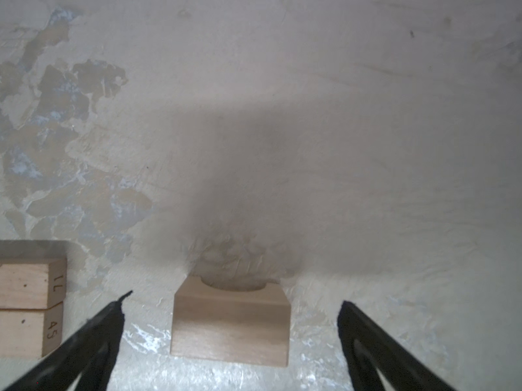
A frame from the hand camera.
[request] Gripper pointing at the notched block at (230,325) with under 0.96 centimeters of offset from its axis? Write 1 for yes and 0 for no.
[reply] 0
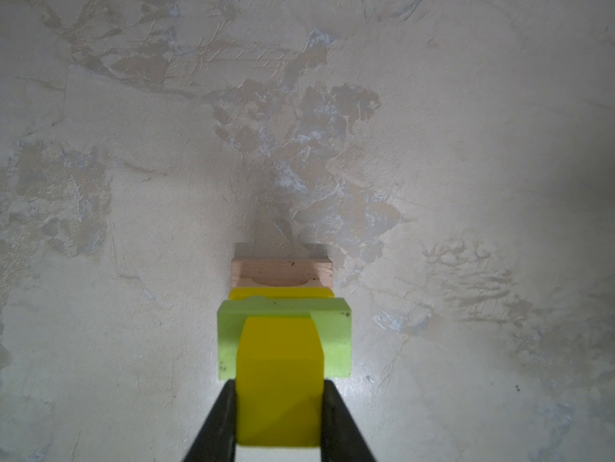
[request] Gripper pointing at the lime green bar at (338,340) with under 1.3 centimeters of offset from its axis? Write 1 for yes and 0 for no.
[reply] 0
